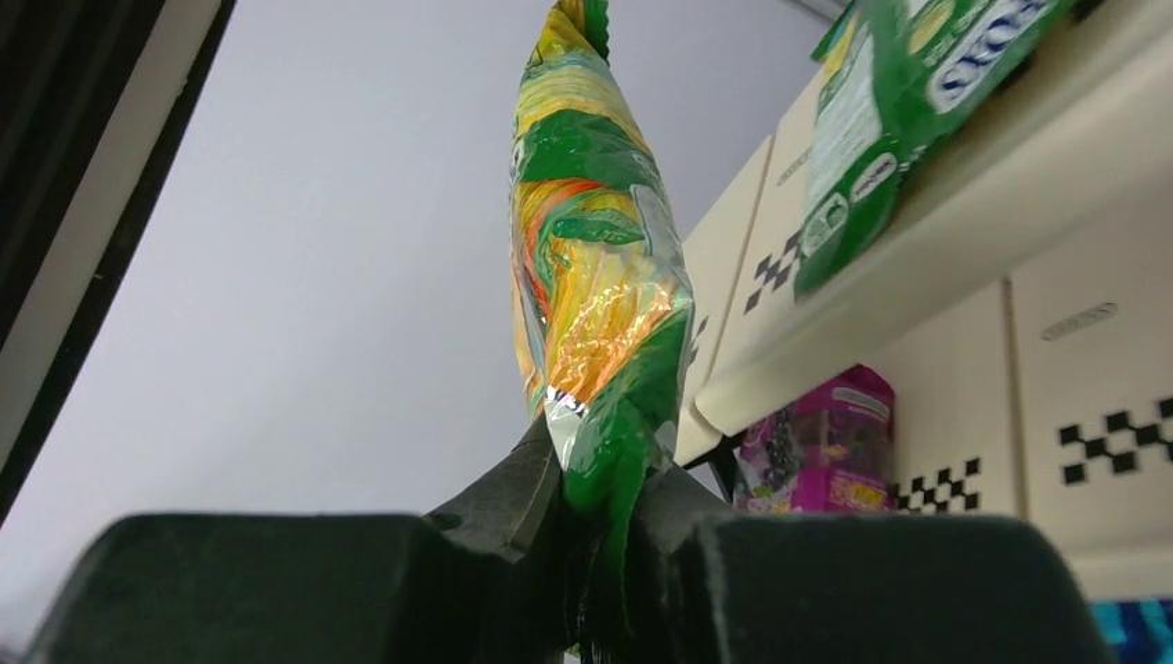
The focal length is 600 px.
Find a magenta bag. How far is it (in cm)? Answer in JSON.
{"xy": [816, 450], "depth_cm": 45.1}
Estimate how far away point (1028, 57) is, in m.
0.161
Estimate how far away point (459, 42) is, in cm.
59.1
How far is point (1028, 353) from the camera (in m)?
0.385
